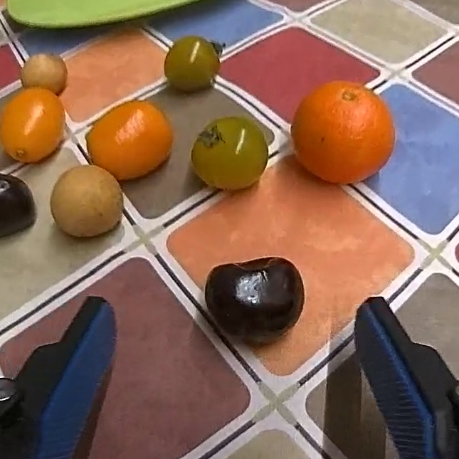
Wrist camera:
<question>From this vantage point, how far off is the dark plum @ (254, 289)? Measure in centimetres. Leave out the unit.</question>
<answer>12.0</answer>
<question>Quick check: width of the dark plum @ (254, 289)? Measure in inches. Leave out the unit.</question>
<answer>1.1</answer>
